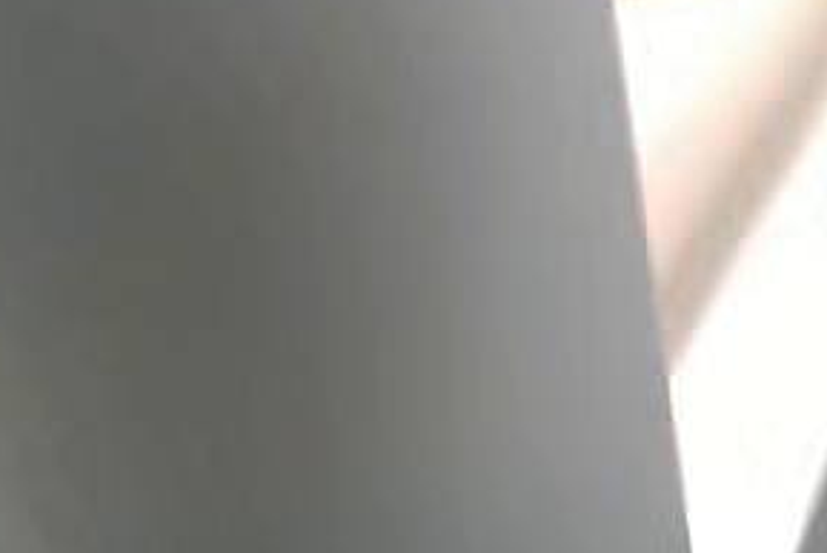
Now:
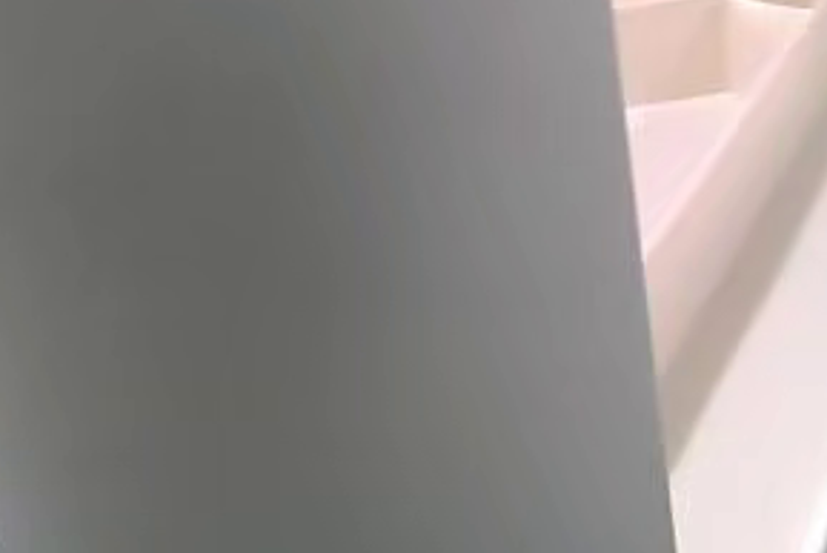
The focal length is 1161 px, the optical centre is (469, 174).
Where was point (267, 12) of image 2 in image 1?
out of view
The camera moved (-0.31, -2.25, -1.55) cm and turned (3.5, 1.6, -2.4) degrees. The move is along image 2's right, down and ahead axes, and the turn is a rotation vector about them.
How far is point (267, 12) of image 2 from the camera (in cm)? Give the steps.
Same point in image 1: out of view, so can't triangulate
Depth by eye: about 5.3 cm
